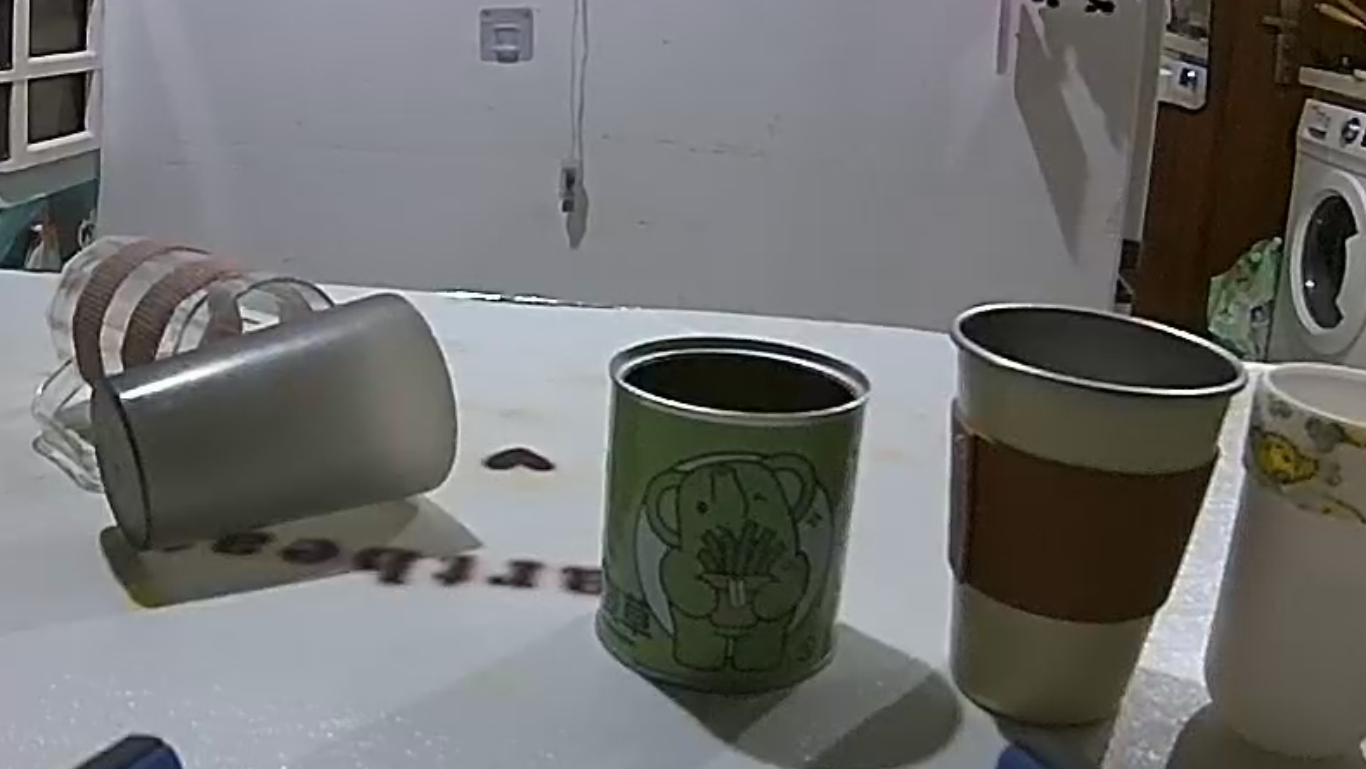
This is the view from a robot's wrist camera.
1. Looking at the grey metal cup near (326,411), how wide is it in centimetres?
6.3 centimeters
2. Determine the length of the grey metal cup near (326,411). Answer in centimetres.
12.1 centimeters
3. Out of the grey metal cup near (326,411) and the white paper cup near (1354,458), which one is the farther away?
The grey metal cup
